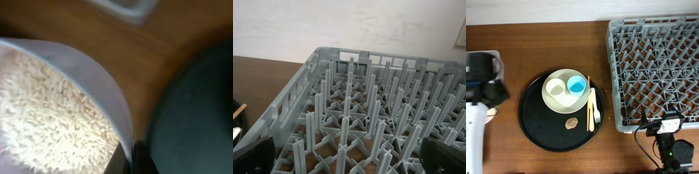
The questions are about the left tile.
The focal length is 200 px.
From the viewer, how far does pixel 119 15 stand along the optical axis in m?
0.301

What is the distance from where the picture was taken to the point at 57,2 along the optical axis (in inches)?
12.38

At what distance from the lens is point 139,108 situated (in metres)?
0.308

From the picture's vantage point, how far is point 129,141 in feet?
0.298

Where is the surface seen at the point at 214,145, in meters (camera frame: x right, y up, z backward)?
(0.151, -0.090, -0.291)

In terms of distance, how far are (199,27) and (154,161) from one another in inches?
8.57

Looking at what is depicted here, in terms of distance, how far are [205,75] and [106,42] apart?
0.529 feet

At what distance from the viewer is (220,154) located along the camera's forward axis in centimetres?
29.1

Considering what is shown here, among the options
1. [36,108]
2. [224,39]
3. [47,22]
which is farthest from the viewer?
[47,22]

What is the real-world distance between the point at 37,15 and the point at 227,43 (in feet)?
0.981

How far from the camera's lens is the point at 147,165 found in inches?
2.68

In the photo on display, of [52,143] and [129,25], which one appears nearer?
[52,143]

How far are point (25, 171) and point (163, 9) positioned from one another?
0.268 m

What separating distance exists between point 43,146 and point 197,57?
245 millimetres

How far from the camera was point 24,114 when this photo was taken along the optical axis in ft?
0.440

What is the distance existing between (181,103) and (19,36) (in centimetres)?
28.1

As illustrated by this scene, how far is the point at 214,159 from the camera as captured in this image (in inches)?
11.52

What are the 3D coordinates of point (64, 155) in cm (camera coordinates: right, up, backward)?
(-3.4, -4.6, -13.6)

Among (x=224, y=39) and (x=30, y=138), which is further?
(x=224, y=39)

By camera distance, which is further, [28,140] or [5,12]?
[5,12]

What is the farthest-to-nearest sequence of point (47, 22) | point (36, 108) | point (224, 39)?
point (47, 22) > point (224, 39) > point (36, 108)

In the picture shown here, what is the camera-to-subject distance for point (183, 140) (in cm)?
29.7

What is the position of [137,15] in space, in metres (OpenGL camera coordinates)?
(0.033, 0.111, -0.297)
